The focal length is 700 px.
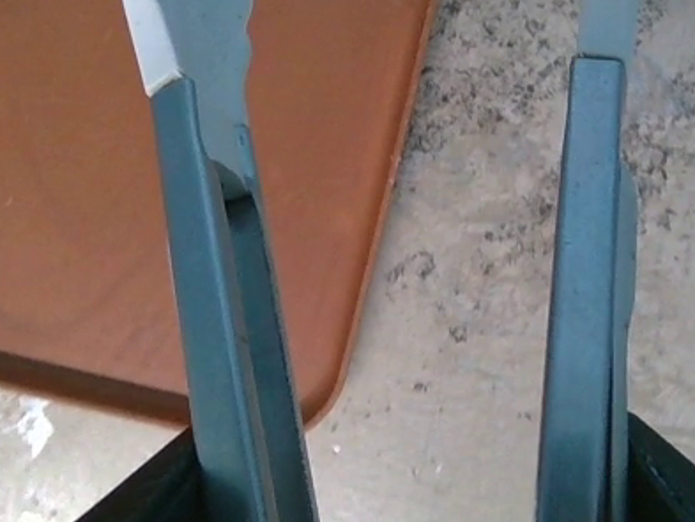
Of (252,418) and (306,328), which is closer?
(252,418)

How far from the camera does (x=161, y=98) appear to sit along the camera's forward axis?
0.311 feet

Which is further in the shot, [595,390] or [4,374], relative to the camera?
[4,374]

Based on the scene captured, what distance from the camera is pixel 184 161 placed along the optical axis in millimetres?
91

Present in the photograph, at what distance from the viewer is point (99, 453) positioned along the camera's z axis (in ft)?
0.962

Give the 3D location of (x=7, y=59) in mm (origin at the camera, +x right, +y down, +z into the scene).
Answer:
(-133, -80, 278)

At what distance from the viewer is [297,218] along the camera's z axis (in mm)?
276

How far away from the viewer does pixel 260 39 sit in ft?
0.887

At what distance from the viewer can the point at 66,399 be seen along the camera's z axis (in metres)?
0.280

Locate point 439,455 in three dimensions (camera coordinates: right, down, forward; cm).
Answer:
(3.7, 7.8, 28.4)

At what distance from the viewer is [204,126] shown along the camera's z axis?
0.094 metres

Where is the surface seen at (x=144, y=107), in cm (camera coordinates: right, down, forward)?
(-8.0, -6.1, 27.6)

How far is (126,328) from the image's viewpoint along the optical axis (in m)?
0.285

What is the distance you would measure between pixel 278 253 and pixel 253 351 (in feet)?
0.605

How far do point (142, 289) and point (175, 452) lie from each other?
210 mm

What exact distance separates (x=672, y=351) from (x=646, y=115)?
3.77 inches

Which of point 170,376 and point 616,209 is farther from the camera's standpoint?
point 170,376

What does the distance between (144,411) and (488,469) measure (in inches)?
5.46

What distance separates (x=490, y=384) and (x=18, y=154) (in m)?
0.209

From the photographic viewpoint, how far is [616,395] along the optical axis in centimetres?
8.0

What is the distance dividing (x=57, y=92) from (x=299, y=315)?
13.0cm
